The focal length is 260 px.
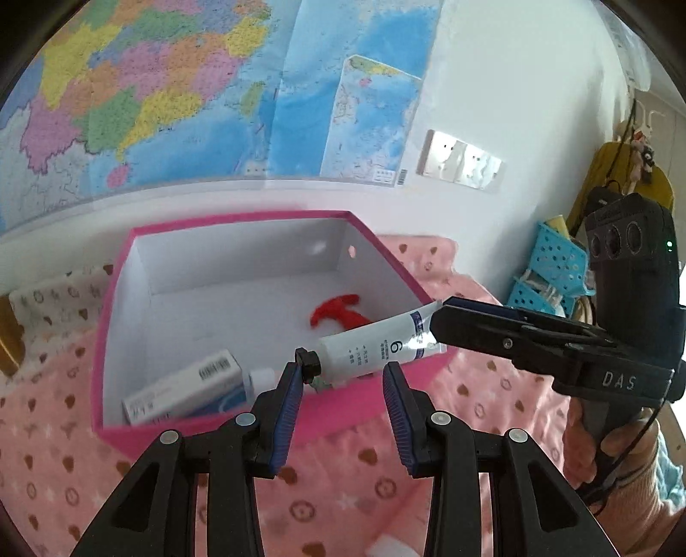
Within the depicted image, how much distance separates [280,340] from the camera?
0.977 ft

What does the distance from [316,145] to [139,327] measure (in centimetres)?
31.2

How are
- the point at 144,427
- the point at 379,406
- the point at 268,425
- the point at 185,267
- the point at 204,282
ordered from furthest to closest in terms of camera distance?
the point at 204,282 > the point at 185,267 > the point at 379,406 > the point at 144,427 > the point at 268,425

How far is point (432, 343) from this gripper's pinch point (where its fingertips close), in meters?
0.054

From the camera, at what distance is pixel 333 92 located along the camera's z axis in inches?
10.15

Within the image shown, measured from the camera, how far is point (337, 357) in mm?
125

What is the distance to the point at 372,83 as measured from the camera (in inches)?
10.39

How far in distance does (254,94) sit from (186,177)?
0.427 feet

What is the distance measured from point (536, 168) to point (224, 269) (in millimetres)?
768

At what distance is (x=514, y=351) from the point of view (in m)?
0.097

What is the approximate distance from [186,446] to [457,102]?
20.52 inches

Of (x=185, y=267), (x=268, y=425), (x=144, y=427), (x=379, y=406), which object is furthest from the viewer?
(x=185, y=267)

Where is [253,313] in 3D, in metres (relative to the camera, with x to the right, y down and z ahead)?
(-0.114, 0.015, 0.318)

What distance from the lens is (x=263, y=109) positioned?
0.240 metres

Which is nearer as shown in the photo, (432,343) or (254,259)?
(432,343)

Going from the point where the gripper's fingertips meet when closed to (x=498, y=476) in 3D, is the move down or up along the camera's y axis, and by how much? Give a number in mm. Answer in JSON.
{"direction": "down", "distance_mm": 20}

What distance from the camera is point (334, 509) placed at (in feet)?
0.572

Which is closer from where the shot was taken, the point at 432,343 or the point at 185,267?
the point at 432,343

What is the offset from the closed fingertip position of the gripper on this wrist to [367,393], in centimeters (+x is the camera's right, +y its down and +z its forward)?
(1.7, 3.3, 5.6)

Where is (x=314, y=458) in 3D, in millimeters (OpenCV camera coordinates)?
(-27, 143, 210)

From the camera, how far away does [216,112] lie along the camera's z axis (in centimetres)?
21.9

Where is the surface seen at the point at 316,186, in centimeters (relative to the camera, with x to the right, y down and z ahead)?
(-3.9, -16.2, 34.6)

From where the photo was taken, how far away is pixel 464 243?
571 mm

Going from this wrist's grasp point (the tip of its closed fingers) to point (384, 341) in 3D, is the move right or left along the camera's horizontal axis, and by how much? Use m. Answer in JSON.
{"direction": "right", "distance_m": 0.021}

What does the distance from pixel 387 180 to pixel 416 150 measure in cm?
7.2

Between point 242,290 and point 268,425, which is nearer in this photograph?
point 268,425

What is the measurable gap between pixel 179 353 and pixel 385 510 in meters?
0.264
